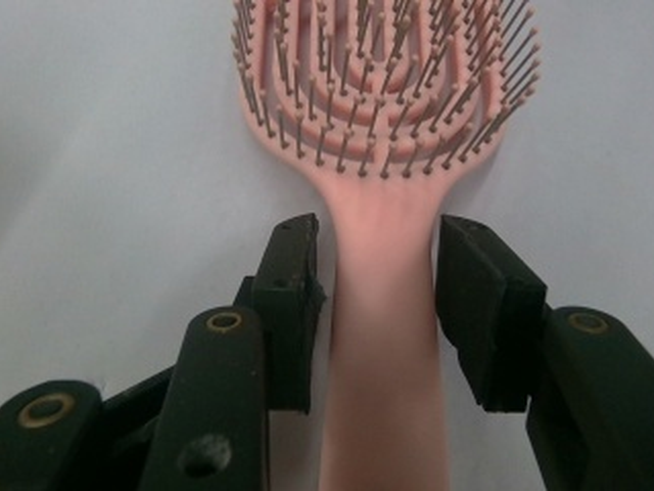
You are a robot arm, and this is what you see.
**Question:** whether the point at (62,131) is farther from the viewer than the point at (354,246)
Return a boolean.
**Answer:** True

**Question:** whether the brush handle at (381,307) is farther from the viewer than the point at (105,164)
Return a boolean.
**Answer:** False

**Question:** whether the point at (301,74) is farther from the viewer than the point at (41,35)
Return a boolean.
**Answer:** False

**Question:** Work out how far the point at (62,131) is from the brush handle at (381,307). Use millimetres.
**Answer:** Around 99 millimetres

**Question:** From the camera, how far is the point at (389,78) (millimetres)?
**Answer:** Around 97 millimetres

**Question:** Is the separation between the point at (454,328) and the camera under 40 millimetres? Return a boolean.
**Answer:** False

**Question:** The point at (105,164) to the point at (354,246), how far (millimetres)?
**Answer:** Around 74 millimetres

